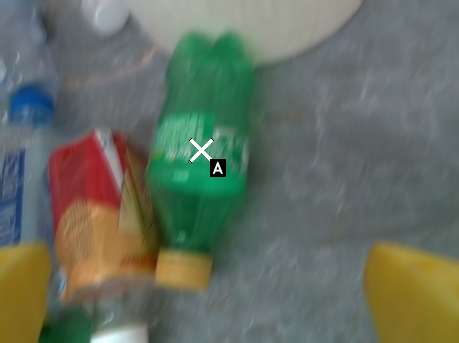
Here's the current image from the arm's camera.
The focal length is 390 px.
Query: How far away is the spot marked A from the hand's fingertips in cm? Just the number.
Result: 12.1
